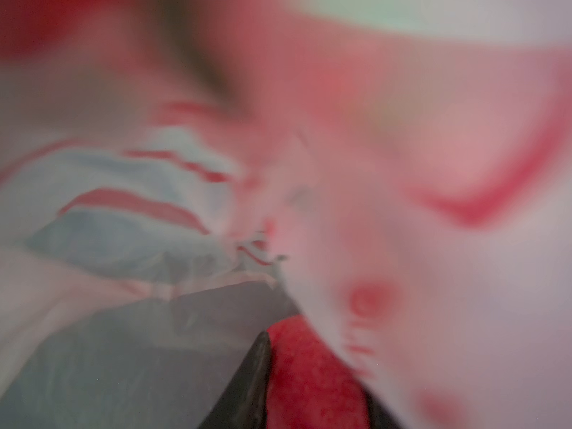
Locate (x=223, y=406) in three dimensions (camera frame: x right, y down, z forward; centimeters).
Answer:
(-1.5, 4.5, 6.2)

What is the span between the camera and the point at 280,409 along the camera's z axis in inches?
2.91

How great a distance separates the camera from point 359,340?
211 mm

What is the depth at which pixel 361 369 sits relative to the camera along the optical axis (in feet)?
0.26

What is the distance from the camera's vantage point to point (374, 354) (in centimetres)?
20.1

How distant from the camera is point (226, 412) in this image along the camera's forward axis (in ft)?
0.19

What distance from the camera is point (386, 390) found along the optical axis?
0.16 metres

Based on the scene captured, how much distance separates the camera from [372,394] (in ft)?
0.21

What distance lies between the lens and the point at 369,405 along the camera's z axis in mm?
61

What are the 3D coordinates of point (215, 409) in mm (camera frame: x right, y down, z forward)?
(-17, 44, 60)

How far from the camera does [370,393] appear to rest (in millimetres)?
65
